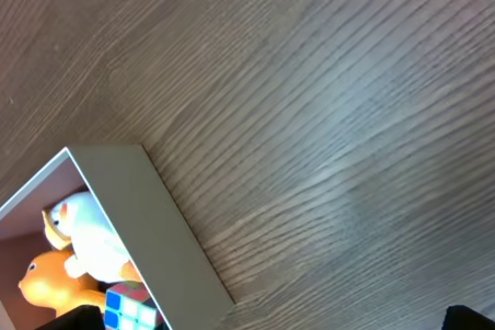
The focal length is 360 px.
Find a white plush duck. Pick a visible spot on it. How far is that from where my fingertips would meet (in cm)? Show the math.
Where the fingertips would meet: at (266, 326), depth ≈ 9.5 cm
White plush duck: at (77, 225), depth ≈ 31.6 cm
Forward = object depth - fingertip depth = 31.6 - 9.5 = 22.1 cm
Right of the fingertips ≈ -17.0 cm
Down from the fingertips ≈ -0.9 cm
Straight-line distance = sqrt(forward^2 + right^2 + down^2) = sqrt(22.1^2 + (-17.0)^2 + (-0.9)^2) = 27.9 cm
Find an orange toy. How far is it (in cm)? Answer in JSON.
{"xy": [59, 292], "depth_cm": 35.4}
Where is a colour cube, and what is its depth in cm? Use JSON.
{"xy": [135, 327], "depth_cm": 32.5}
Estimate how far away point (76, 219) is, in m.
0.32
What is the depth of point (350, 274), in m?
0.31
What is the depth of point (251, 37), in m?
0.31
